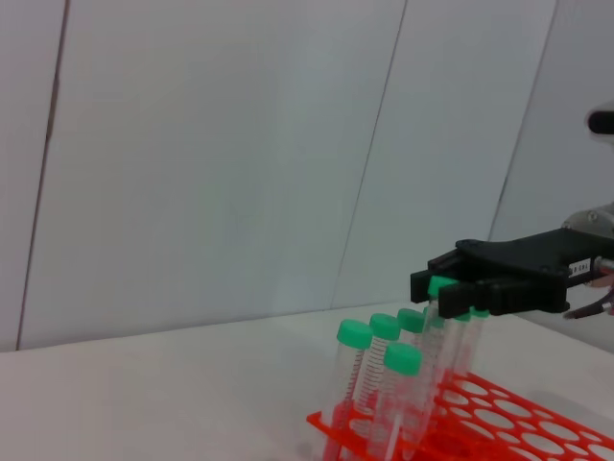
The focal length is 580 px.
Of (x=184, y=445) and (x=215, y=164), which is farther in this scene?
(x=215, y=164)

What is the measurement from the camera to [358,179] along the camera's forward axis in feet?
2.39

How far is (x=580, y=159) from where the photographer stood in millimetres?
917

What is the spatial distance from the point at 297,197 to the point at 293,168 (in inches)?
1.43

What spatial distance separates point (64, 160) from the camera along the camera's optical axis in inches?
18.50

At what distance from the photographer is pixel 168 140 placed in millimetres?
527

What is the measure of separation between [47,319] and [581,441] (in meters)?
0.43

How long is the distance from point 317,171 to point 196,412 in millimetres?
321

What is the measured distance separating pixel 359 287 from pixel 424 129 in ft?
0.76

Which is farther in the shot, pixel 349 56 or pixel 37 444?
pixel 349 56

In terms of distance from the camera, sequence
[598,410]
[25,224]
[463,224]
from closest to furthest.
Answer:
[25,224] < [598,410] < [463,224]

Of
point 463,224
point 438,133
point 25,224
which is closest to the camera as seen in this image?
point 25,224

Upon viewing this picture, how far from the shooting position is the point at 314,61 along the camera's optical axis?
61.9 cm

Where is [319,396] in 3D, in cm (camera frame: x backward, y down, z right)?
(-52.2, 14.6, 1.7)

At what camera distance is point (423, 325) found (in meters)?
0.40

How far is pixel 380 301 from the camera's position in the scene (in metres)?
0.85

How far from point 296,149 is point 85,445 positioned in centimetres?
37.1

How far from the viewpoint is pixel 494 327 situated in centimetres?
87.4

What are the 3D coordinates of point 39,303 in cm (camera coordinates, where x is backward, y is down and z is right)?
(-49.1, 5.9, -21.7)

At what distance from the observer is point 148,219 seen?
53.7 cm

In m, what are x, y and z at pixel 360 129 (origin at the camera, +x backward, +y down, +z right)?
(-0.701, -0.125, 0.071)

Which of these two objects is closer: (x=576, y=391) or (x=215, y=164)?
(x=215, y=164)

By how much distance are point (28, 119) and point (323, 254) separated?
384mm
